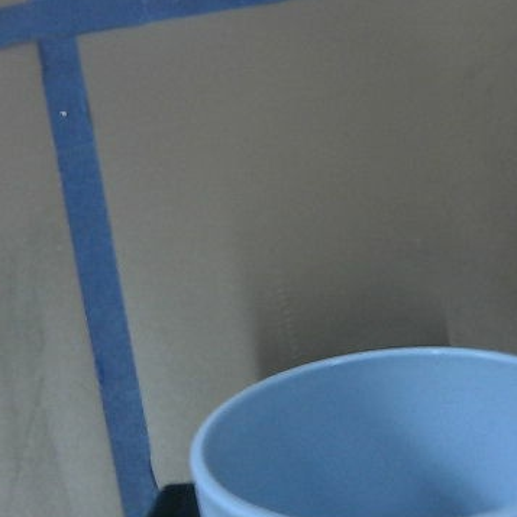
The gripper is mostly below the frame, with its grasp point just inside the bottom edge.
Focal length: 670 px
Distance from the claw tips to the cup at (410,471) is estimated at 0.8 cm.
